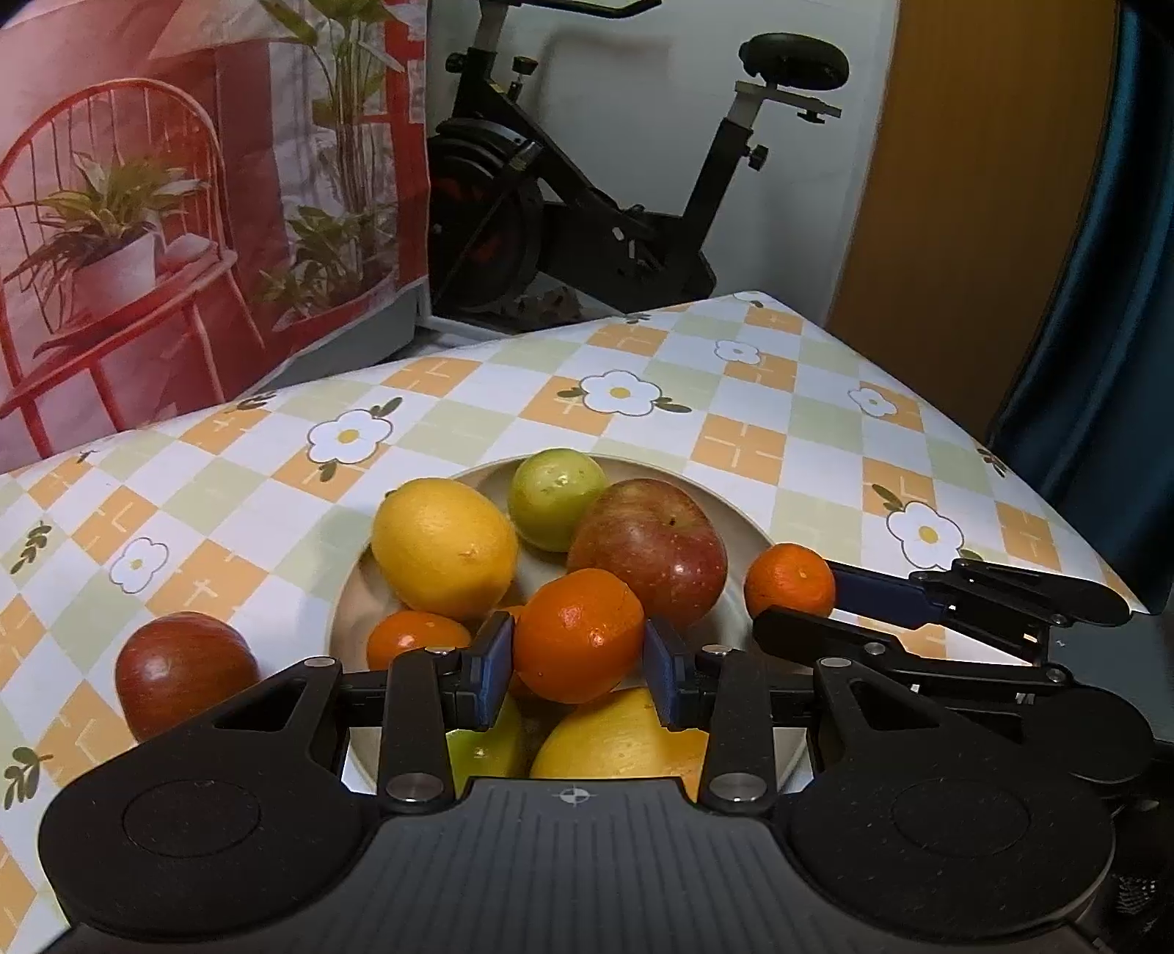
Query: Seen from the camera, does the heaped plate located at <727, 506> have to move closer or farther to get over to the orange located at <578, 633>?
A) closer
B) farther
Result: A) closer
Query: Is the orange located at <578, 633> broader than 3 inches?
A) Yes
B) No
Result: B) No
